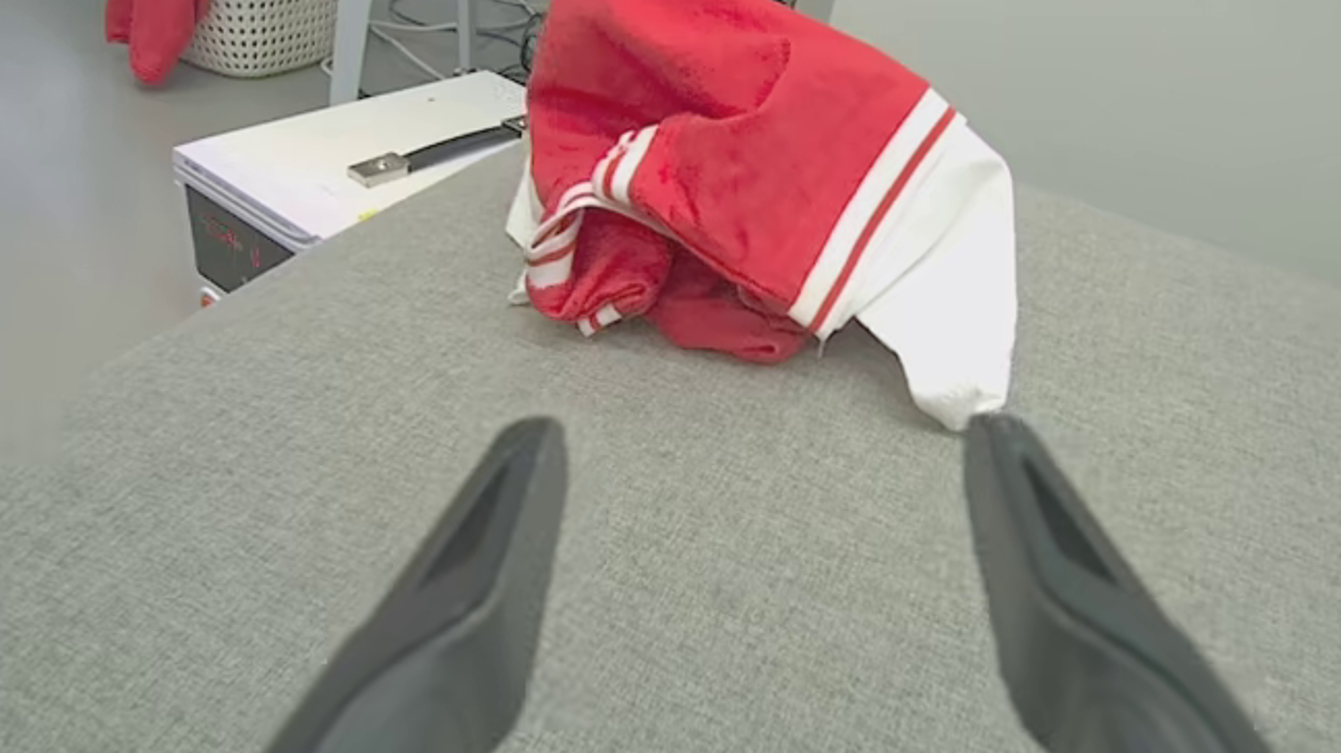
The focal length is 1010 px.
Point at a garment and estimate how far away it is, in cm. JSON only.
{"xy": [766, 191], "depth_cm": 29.6}
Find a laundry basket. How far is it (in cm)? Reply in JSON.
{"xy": [270, 19], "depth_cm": 123.9}
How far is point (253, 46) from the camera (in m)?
1.250
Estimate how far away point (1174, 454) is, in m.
0.316
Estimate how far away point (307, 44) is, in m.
1.296
